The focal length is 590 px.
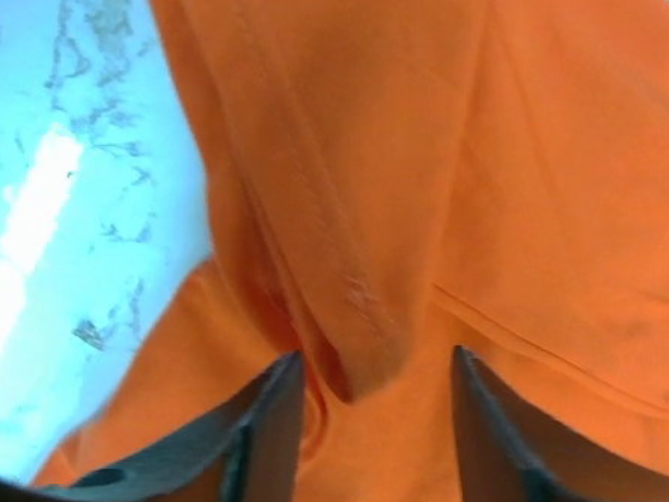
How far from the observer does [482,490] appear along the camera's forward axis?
3.72 inches

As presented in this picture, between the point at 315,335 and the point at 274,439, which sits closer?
the point at 274,439

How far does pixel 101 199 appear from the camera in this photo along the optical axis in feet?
0.546

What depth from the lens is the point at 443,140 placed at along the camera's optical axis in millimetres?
166

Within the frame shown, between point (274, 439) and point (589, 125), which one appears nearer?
point (274, 439)

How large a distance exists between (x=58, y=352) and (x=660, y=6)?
0.216m

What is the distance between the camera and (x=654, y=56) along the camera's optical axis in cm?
19.4

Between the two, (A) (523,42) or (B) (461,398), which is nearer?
(B) (461,398)

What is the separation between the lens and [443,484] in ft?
0.669

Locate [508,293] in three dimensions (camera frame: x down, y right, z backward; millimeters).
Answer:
(14, 59, -194)

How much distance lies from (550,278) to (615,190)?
0.124 ft

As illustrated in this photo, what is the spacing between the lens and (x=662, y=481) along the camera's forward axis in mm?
66

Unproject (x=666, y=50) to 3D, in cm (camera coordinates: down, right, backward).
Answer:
(-6.8, 11.2, -19.4)

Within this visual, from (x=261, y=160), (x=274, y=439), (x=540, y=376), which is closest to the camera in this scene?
(x=274, y=439)

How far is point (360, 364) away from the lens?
15.1 cm

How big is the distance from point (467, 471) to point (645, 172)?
0.456ft

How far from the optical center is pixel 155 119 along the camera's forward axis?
16.6 centimetres

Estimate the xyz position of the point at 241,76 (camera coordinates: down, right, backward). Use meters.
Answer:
(-0.043, -0.023, -0.152)

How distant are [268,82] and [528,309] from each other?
0.369ft

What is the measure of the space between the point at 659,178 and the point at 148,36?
6.68 inches

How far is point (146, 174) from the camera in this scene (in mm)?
168

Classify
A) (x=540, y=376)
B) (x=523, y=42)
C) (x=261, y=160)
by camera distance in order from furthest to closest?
(x=540, y=376), (x=523, y=42), (x=261, y=160)

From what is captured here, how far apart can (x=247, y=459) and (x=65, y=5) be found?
12.9cm
